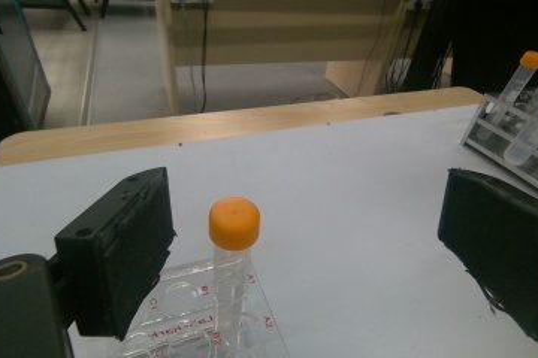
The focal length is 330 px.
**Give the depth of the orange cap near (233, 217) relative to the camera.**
0.129 m

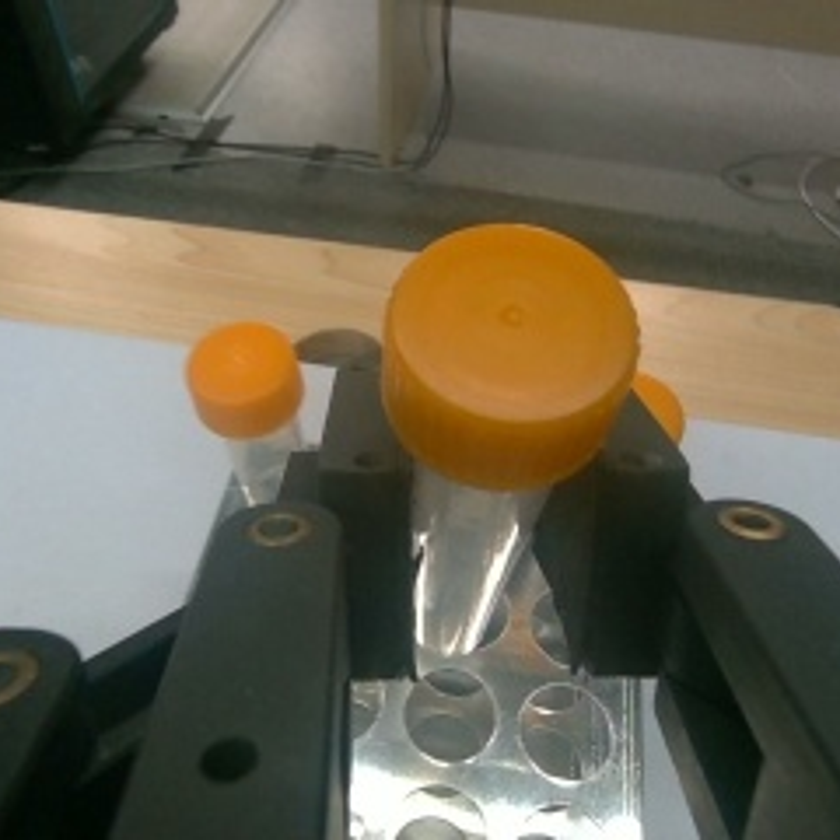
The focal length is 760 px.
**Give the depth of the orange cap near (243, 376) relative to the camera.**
0.138 m

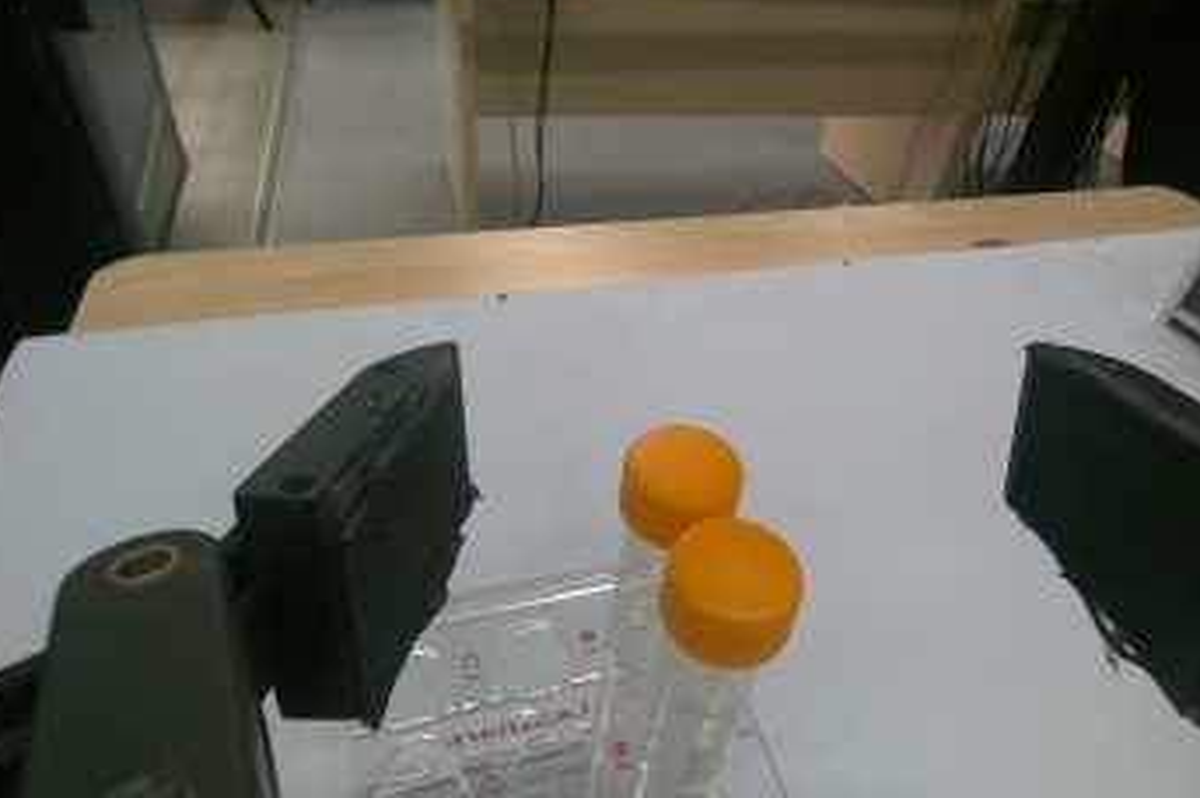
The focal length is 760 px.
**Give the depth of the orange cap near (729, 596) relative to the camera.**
0.109 m

